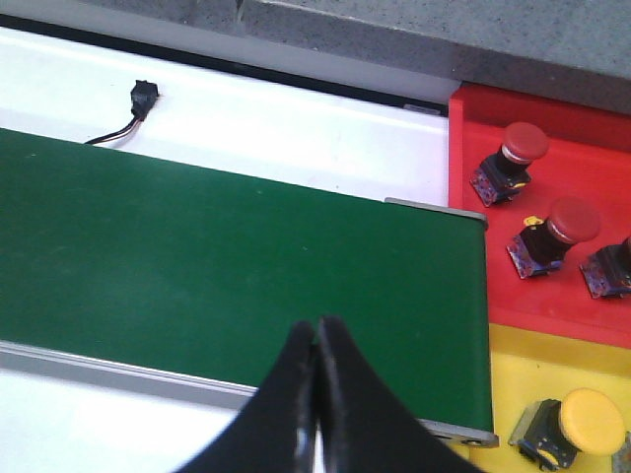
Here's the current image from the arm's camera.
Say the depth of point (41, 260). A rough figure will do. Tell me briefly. The z-distance from the camera to point (41, 260) is 305 millimeters.
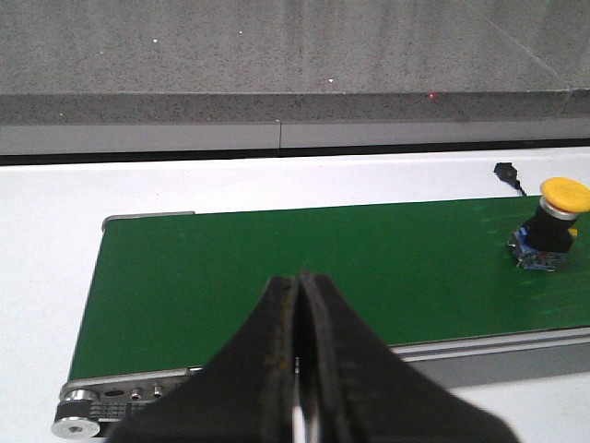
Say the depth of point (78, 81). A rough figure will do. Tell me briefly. The z-distance from the camera to point (78, 81) is 529 millimeters.
